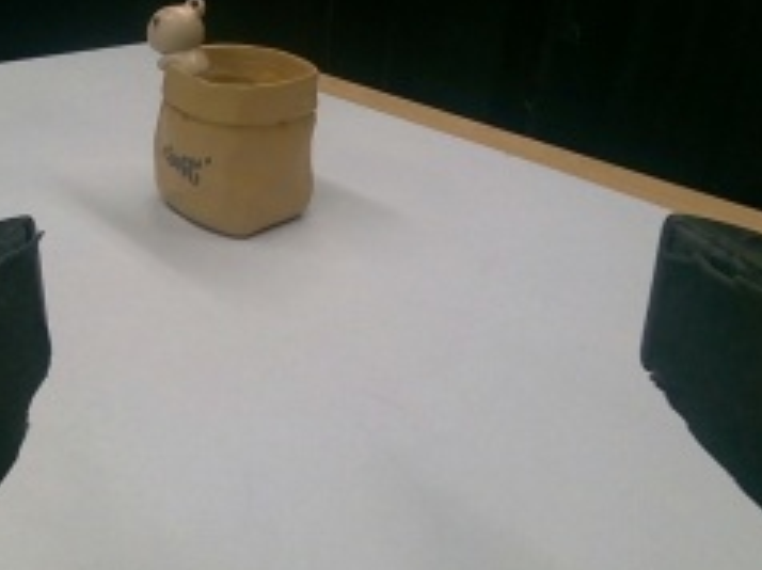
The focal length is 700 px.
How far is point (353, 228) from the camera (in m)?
0.356
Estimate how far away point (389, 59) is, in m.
1.707
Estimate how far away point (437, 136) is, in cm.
49.5
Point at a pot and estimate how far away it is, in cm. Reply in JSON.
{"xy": [238, 139], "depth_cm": 31.8}
